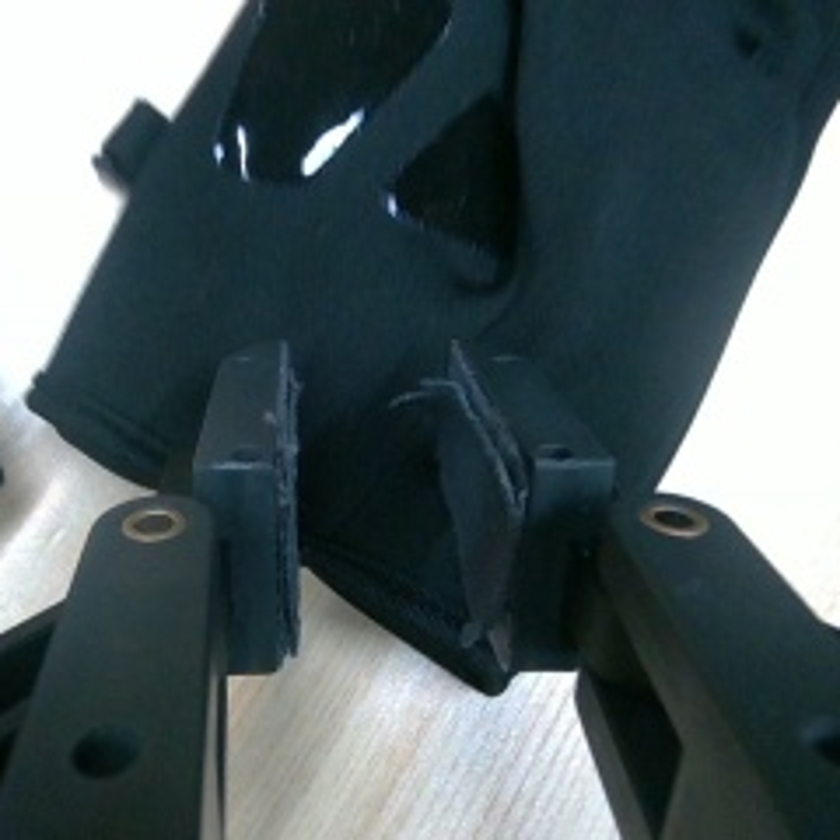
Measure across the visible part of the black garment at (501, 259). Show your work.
Real size ≈ 9.4 cm
Endpoints: (182, 110), (715, 360)
Size in the image = √((715 − 182)² + (360 − 110)²) = 589 px
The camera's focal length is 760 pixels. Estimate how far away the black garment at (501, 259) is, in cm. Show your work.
Distance from the camera = focal length × real size / size in the image = 760 × 9.4 / 589 = 12.1 cm
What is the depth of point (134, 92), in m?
0.127
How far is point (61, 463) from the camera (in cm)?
11.8
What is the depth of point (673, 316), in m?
0.120
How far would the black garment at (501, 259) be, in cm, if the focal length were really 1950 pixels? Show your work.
Distance from the camera = focal length × real size / size in the image = 1950 × 9.4 / 589 = 31.1 cm
